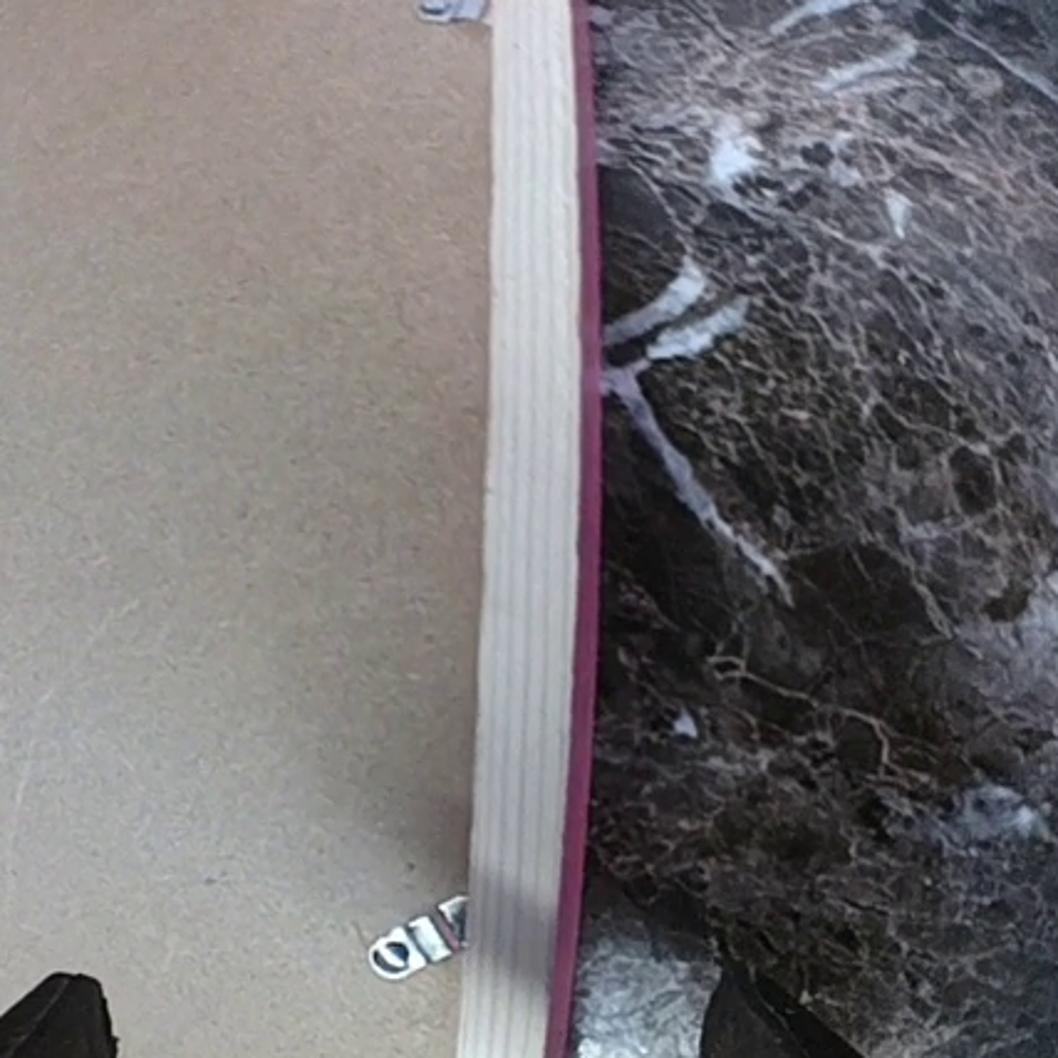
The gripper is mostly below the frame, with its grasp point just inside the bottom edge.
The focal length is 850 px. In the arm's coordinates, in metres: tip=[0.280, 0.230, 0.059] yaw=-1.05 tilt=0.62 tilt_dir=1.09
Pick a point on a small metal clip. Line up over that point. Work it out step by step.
Small metal clip: at (429, 940)
Going straight down, the gripper lands at: (481, 947)
Offset right in the image: about -0.010 m
Offset up in the image: about -0.002 m
Image right, in the arm's axes = (cos(yaw), sin(yaw)) = (cos(-1.05), sin(-1.05)) = (0.498, -0.867)
Image up, in the arm's axes = (-sin(yaw), cos(yaw)) = (0.867, 0.498)
Move = offset right * image right + offset up * image up = -0.010 * (0.498, -0.867) + (-0.002) * (0.867, 0.498) = (-0.007, 0.008) m
Goal = tip + move = (0.280, 0.230) + (-0.007, 0.008) = (0.273, 0.238) m
Length of the move = sqrt((-0.007)^2 + 0.008^2) = 0.011 m
Lined up to begin with (within 0.02 m)? 0.011 < 0.02, so yes
